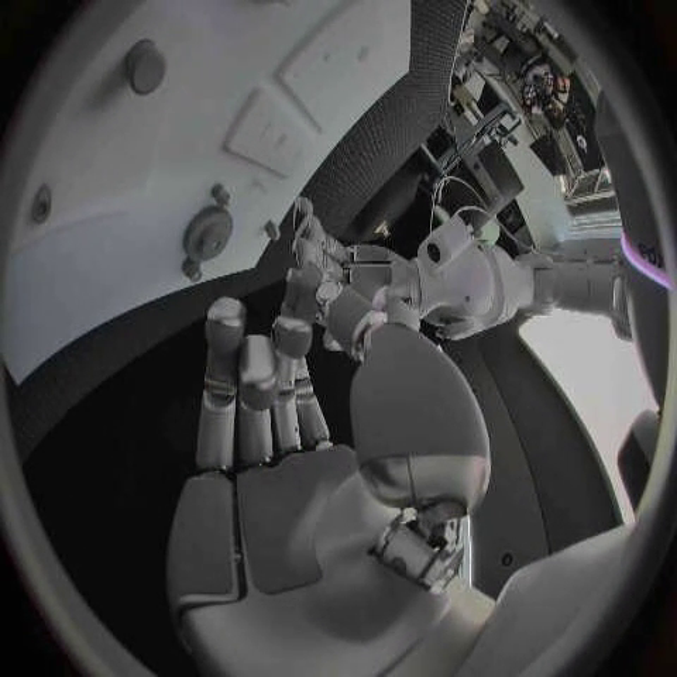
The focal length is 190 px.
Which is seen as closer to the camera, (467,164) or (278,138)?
(278,138)

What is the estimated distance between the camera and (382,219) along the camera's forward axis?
4.761ft

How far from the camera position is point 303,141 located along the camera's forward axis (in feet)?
0.577

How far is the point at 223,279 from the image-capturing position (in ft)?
0.941

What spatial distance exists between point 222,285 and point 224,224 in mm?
147

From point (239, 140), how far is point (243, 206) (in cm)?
8.6

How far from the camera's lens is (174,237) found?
138 millimetres

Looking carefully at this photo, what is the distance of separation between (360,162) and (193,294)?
370mm

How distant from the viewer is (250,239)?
0.861 feet

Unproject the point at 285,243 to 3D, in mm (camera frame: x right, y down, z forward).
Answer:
(-103, -164, 386)

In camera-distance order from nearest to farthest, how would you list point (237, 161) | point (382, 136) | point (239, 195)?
point (237, 161), point (239, 195), point (382, 136)

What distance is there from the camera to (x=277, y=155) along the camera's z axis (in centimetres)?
16.4

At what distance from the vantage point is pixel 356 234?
4.555ft

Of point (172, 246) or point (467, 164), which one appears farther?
point (467, 164)

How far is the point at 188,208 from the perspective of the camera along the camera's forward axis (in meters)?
0.130

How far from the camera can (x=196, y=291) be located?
0.240 meters

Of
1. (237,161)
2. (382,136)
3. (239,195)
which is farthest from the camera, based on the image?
(382,136)

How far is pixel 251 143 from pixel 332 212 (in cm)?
35.2

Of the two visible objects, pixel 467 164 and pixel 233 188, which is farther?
pixel 467 164

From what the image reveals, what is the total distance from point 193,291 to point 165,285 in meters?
0.065

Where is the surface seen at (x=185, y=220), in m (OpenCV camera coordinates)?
(-0.143, -0.090, 0.137)

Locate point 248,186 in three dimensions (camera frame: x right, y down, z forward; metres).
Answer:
(-0.095, -0.136, 0.176)

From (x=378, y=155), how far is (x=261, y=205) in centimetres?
31.0
